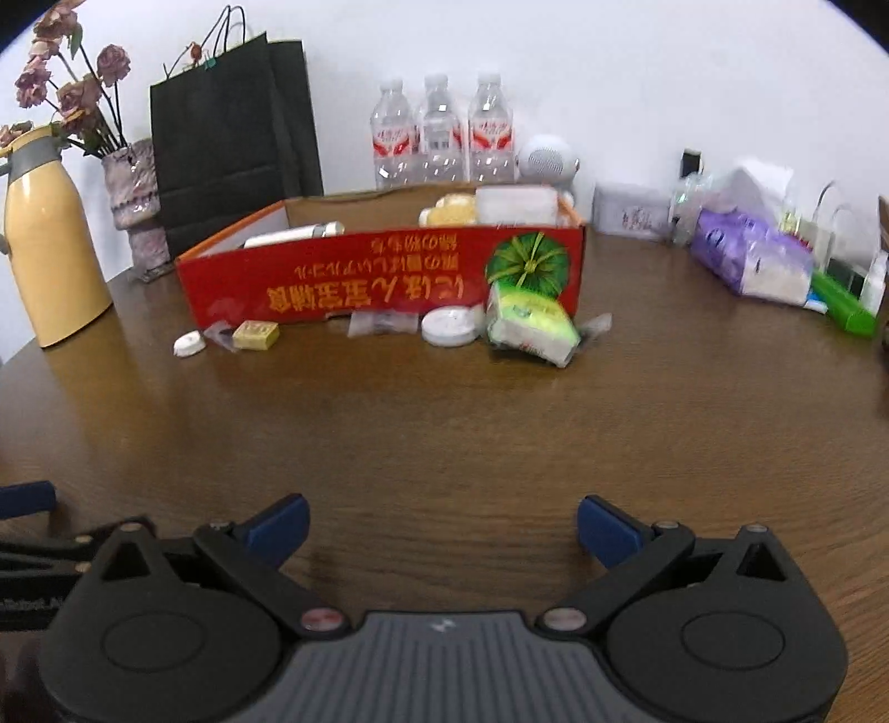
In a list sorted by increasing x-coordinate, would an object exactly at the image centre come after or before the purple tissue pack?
before
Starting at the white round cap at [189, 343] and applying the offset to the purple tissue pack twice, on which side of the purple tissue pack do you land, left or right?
right
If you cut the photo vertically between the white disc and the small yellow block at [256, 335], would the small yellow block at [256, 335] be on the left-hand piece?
yes
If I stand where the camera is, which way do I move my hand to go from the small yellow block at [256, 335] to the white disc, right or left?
right
